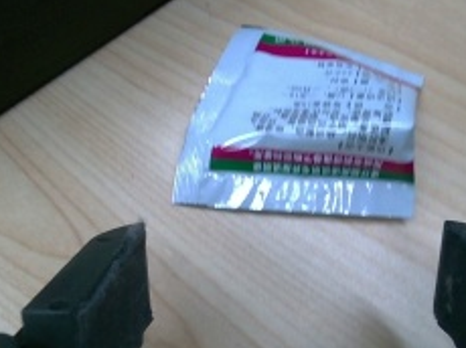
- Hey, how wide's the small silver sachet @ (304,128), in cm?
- 6.6 cm.
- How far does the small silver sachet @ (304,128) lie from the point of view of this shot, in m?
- 0.127 m.
